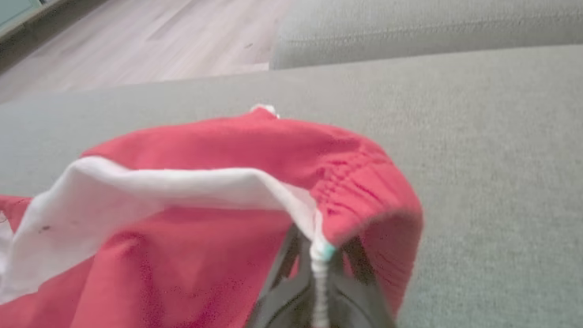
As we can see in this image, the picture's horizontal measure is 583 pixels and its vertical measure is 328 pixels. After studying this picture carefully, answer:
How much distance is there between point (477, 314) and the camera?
0.511ft

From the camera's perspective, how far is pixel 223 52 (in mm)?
1470

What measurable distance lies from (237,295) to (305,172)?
0.145 feet

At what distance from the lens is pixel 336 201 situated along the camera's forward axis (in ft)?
0.294

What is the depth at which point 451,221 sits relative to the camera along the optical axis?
0.635 feet

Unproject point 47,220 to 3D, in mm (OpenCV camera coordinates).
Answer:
(-84, 20, 138)

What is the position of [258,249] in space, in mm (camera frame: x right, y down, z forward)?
(-9, 24, 110)

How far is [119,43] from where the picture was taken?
1867 mm

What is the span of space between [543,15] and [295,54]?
30.6cm

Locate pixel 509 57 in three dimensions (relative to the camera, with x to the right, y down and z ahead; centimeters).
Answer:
(18.2, -8.9, 32.1)

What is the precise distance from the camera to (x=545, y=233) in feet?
0.576

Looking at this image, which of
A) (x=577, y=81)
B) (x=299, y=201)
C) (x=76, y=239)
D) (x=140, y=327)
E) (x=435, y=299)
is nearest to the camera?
(x=299, y=201)

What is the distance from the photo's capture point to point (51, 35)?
227.6cm

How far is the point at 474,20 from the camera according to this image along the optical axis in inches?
18.25

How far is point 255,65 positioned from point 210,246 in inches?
49.32

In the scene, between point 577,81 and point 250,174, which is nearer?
point 250,174

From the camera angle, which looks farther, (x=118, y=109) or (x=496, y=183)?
(x=118, y=109)

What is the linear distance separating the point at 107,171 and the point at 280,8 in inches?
66.02

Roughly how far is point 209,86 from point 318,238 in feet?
1.147

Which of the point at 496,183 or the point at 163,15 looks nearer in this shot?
the point at 496,183

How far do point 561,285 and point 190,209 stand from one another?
15.6cm

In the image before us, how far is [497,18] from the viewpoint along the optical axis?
0.454m

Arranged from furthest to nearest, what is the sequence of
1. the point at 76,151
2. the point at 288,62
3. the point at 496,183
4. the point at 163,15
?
1. the point at 163,15
2. the point at 288,62
3. the point at 76,151
4. the point at 496,183
